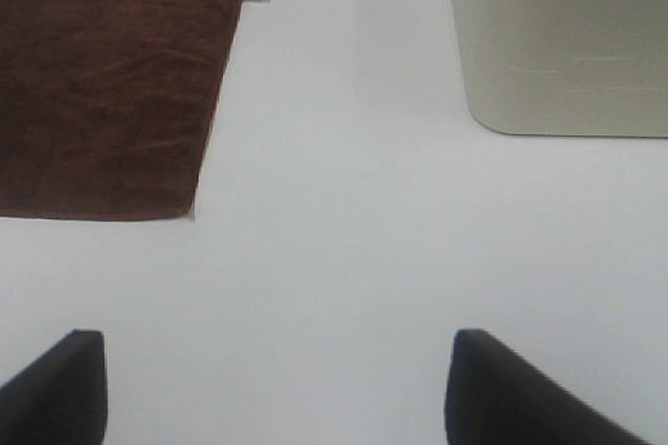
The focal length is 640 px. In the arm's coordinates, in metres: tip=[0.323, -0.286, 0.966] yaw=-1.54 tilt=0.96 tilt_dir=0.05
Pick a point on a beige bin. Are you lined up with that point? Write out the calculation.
Beige bin: at (573, 26)
Spot straight below the gripper: below the image
Offset right in the image ≈ 0.175 m
Offset up in the image ≈ 0.261 m
Image right, in the arm's axes = (cos(yaw), sin(yaw)) = (cos(-1.54), sin(-1.54)) = (0.031, -1.000)
Image up, in the arm's axes = (-sin(yaw), cos(yaw)) = (1.000, 0.031)
Move = offset right × image right + offset up × image up = 0.175 × (0.031, -1.000) + 0.261 × (1.000, 0.031) = (0.266, -0.167) m
Target = tip + move = (0.323, -0.286) + (0.266, -0.167) = (0.589, -0.453) m
Length of the move = √(0.266² + (-0.167)²) = 0.314 m
Lined up (within 0.02 m)? 0.314 ≥ 0.02, so no
